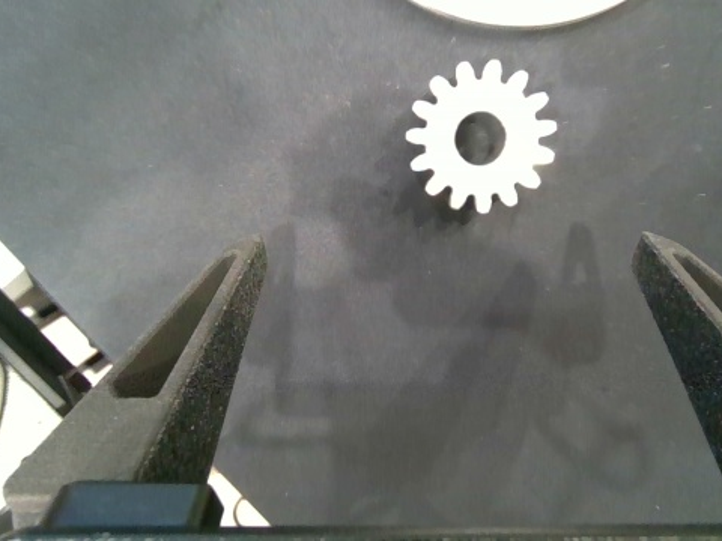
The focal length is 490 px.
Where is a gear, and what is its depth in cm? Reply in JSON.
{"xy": [483, 104], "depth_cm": 13.8}
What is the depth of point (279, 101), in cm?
15.8
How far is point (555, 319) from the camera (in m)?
0.17
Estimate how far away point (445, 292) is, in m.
0.17
